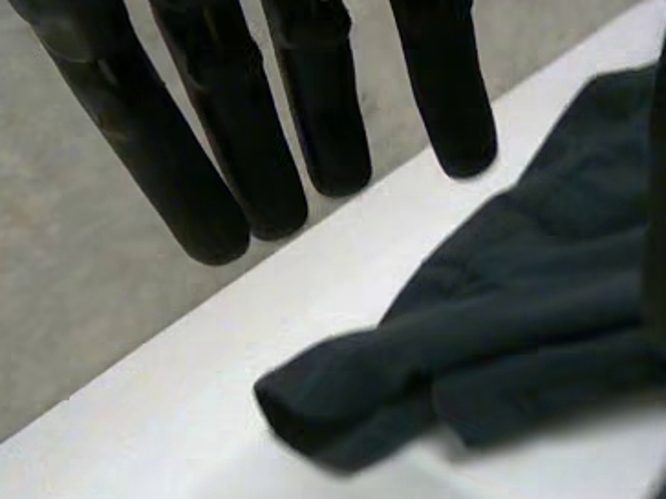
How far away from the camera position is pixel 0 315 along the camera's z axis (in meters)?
0.61

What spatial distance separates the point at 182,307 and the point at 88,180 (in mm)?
134

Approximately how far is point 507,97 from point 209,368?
45.5 centimetres

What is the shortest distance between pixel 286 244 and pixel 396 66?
0.721 feet

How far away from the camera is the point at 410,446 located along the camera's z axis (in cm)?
31.2

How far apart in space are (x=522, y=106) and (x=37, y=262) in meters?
0.47

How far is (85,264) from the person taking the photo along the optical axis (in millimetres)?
633

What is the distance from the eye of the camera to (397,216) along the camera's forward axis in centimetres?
61.3

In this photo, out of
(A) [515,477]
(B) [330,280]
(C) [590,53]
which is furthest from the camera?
(C) [590,53]

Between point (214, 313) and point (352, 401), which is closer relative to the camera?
point (352, 401)

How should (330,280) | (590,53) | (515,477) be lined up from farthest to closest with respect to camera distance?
(590,53) > (330,280) > (515,477)

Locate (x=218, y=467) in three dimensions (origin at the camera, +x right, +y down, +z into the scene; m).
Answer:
(-0.060, 0.116, 0.383)

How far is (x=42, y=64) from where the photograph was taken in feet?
2.00

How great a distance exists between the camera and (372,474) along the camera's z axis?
1.015 ft

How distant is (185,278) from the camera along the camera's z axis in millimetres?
672

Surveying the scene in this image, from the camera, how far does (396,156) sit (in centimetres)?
76.2

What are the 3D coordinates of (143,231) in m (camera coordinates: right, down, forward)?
(-0.162, -0.014, 0.653)

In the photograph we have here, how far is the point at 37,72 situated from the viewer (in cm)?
60.8

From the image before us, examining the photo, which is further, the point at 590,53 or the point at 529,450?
the point at 590,53

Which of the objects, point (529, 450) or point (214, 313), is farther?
point (214, 313)

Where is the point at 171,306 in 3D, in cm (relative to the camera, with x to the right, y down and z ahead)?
(-14.4, 5.2, 66.6)

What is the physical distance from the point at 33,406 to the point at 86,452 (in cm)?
15.2
